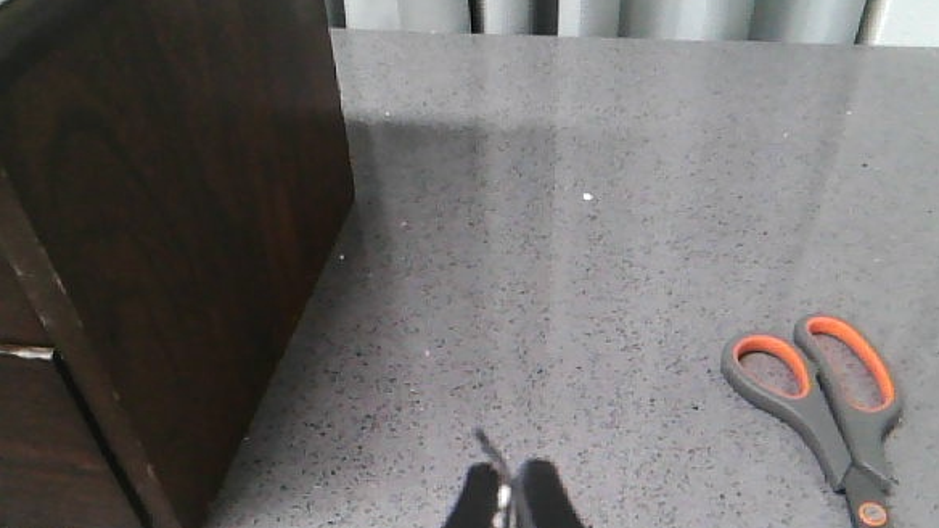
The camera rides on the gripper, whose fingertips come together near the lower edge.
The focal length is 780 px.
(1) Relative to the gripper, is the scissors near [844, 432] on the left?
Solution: No
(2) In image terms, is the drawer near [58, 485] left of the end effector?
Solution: Yes
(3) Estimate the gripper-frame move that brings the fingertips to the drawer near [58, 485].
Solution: 0.166 meters to the left, 0.093 meters down and 0.153 meters forward
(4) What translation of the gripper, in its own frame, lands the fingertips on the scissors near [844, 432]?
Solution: 0.149 meters to the right, 0.107 meters down and 0.210 meters forward
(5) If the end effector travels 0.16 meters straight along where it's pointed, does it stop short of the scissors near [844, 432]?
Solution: Yes
